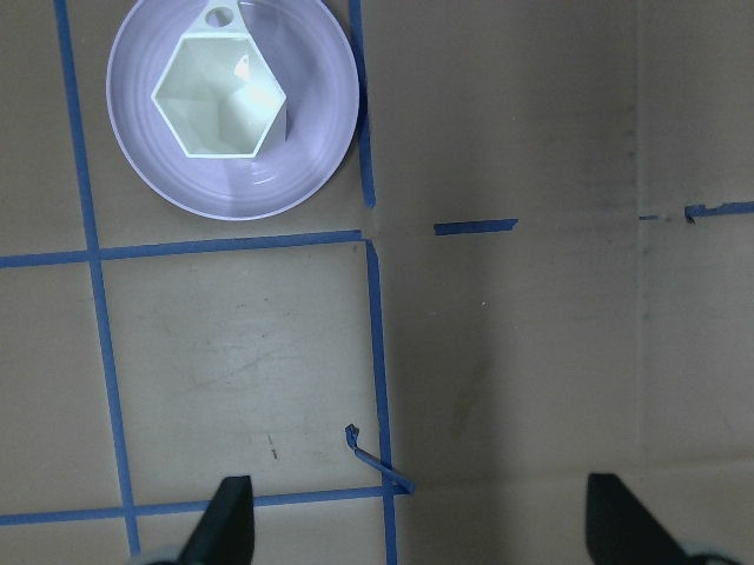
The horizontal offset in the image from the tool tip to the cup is 15 cm left.
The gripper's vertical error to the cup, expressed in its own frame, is 18 cm up.
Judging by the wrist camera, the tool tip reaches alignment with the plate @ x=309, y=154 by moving up.
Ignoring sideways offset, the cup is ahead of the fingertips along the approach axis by 31 cm.
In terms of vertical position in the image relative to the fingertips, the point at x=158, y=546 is further down.
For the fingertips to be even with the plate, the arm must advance 32 cm.
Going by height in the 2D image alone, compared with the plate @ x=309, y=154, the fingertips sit lower.
